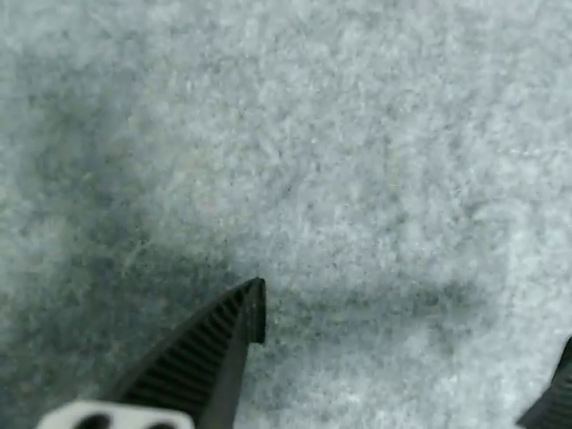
the depth at the surface at (x=392, y=48)? Reply in plain English.

The camera is separated from the surface at (x=392, y=48) by 14.9 cm.

Need depth of the surface at (x=503, y=354) from the camera. Reply in plain English.

The distance between the camera and the surface at (x=503, y=354) comes out to 13.0 cm.

Could you estimate how far the surface at (x=313, y=214) is from the camera? Reply in plain English.

The picture puts the surface at (x=313, y=214) at a depth of 14.0 cm.

Between the surface at (x=225, y=332) and the surface at (x=422, y=86), which is nearer the lens? Reply in plain English.

In this photo, of the surface at (x=422, y=86) and the surface at (x=225, y=332), the one closer to the camera is the surface at (x=225, y=332).

Distance from the surface at (x=392, y=48) to the surface at (x=338, y=359)? Reply in plain English.

The surface at (x=392, y=48) lies at a distance from the surface at (x=338, y=359) of about 11.2 cm.

From the surface at (x=503, y=354), how far is the surface at (x=422, y=86)? Reply in plain English.

The surface at (x=422, y=86) lies at a distance from the surface at (x=503, y=354) of about 9.5 cm.

Quick one: depth of the surface at (x=338, y=359)? Reply in plain English.

Relative to the camera, the surface at (x=338, y=359) sits at a depth of 13.2 cm.

